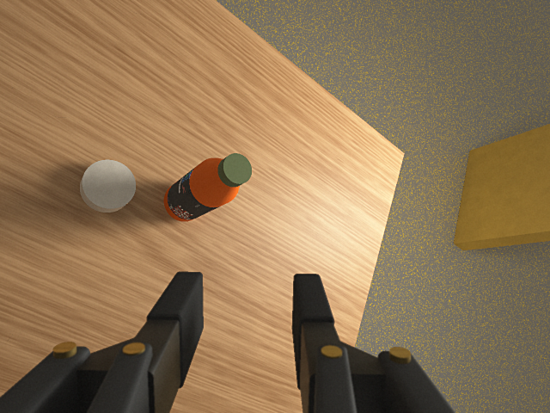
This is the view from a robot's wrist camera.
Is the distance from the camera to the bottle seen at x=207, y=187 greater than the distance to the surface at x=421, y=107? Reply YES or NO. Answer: NO.
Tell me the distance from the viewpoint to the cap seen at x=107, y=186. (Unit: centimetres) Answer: 44.1
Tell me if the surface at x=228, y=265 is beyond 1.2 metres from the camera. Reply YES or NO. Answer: NO.
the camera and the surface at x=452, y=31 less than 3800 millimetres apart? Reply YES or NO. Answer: YES.
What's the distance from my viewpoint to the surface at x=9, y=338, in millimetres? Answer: 389
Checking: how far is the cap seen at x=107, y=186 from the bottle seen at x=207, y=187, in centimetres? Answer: 12.5
